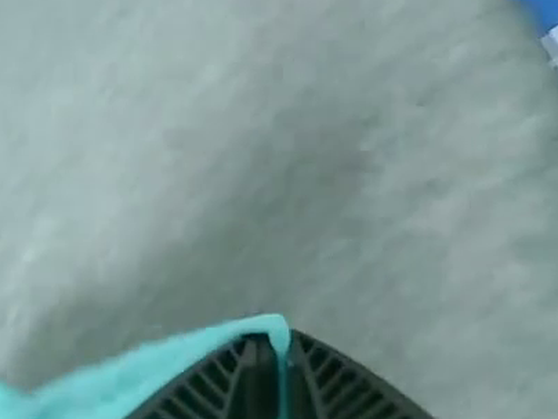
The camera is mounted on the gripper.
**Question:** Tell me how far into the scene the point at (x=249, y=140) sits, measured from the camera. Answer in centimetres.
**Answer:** 33.4 cm

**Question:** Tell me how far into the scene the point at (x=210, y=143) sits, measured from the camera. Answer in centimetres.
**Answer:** 33.7 cm

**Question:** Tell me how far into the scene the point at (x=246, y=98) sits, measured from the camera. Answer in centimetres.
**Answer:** 34.1 cm

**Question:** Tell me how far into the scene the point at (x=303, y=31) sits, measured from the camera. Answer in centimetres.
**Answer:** 34.6 cm

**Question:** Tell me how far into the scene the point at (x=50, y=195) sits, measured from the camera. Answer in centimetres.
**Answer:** 34.4 cm

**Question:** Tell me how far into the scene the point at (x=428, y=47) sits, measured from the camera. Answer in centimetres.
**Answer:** 33.1 cm

